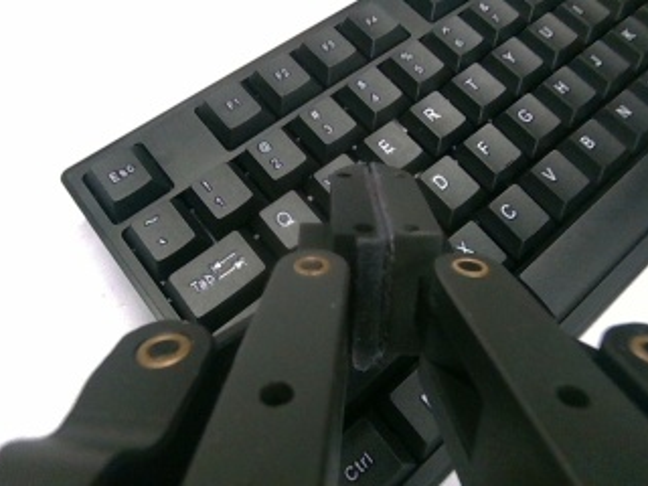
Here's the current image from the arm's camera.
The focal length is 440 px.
pixel of the black keyboard: <474, 112>
the point at <644, 19> observed depth: 15.3 cm
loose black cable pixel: Not in the image
the point at <57, 337> z-depth: 12.7 cm
